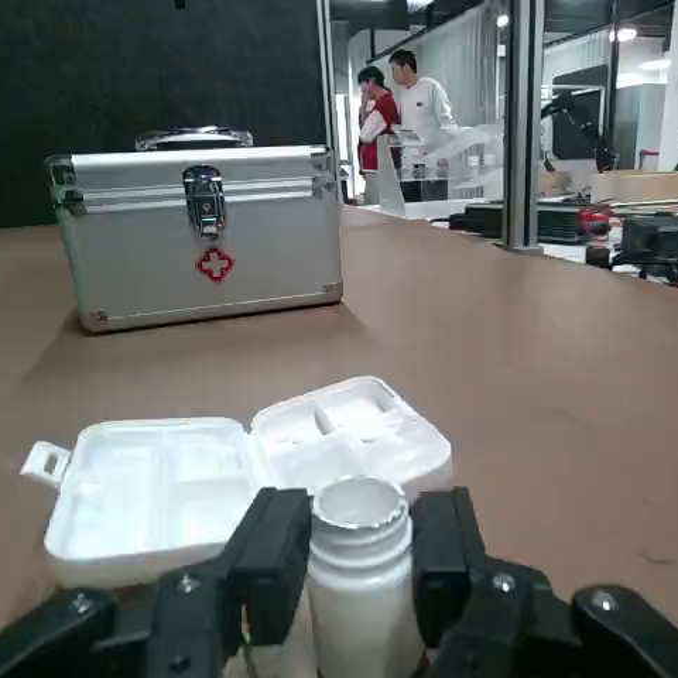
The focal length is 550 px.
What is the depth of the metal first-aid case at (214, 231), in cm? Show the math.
Physical span: about 24.2 cm
Endpoints: (65, 245), (337, 220)
Apparent span = sqrt((337 - 65)^2 + (245 - 220)^2) = 273 px
Distance from the camera = focal length * physical span / apparent span = 550 * 24.2 / 273 = 48.8 cm
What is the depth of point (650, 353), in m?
0.401
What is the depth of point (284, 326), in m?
0.506
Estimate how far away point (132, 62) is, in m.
1.587
